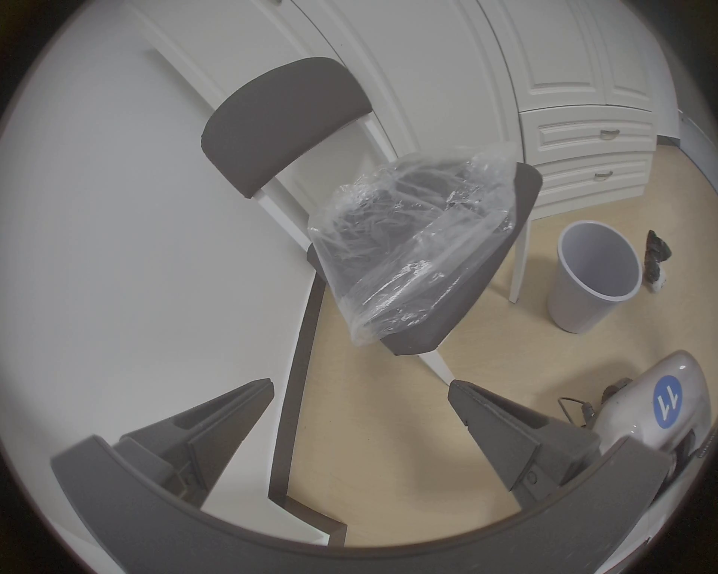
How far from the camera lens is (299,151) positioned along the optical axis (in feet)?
1.166

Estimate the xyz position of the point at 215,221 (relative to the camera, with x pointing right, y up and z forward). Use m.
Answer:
(-0.518, 0.240, 0.588)

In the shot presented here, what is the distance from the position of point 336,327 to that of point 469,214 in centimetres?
75.4

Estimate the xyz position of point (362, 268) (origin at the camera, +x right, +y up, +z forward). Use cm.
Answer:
(0.5, 2.2, 22.0)

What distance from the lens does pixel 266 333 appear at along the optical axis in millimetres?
686

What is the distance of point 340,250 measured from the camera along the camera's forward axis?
278mm

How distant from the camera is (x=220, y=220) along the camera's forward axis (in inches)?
23.79

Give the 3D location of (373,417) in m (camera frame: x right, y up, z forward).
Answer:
(0.049, -0.421, 0.555)

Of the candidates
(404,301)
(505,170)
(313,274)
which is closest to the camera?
(404,301)

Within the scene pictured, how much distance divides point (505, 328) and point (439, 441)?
38.1 centimetres

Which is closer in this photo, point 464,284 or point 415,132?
point 464,284

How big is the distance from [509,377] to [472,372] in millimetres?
109

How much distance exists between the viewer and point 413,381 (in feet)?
1.835

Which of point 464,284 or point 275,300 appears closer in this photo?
point 464,284

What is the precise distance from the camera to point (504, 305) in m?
0.528

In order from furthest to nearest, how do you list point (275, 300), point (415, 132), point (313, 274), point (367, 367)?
point (313, 274), point (275, 300), point (367, 367), point (415, 132)

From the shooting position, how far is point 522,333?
0.456m

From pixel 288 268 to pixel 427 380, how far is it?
73.4cm

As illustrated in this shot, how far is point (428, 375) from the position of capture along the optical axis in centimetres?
54.7

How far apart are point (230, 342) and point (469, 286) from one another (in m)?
0.678

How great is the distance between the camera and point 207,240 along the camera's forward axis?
552 mm

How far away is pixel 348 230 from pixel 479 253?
0.217 metres

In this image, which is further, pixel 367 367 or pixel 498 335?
pixel 367 367
